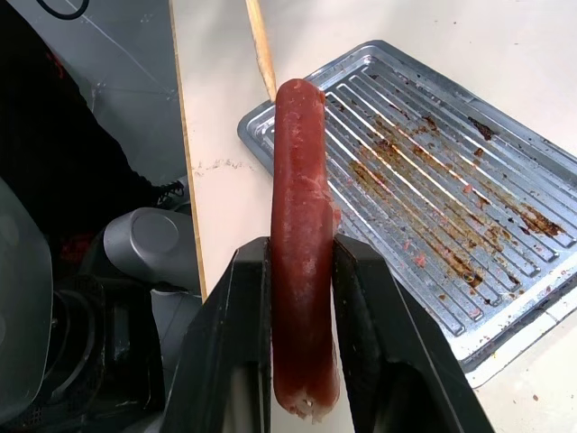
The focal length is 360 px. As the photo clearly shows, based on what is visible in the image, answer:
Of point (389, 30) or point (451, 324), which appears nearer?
point (451, 324)

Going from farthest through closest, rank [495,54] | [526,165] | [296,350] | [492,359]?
[495,54] > [526,165] > [492,359] > [296,350]

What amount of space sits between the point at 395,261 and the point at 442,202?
4.8cm

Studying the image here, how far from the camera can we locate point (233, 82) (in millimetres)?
292

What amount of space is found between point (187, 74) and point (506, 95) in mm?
243

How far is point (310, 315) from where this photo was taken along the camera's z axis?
8.4 centimetres

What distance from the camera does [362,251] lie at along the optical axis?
0.271ft

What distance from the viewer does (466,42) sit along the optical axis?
10.67 inches

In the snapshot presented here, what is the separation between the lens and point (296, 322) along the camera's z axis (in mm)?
83

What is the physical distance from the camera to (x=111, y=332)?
0.310 metres

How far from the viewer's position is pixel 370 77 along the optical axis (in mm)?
270

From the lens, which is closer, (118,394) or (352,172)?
(352,172)

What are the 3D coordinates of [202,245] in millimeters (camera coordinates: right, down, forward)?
(-51, 19, 225)

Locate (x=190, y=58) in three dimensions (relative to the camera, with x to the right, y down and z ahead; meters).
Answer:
(-0.081, -0.138, 0.309)

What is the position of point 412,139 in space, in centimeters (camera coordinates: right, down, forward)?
(8.6, -5.1, 23.8)

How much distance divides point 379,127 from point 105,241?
1.095ft

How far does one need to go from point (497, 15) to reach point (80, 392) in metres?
0.443

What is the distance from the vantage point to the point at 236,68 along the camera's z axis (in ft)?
0.980

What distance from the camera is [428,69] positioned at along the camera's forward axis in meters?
0.255

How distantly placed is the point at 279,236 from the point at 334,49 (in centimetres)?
26.8

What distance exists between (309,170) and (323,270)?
0.087 feet

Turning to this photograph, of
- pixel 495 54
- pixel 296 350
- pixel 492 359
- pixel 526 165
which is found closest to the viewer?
pixel 296 350

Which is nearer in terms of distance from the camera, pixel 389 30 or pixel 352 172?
pixel 352 172
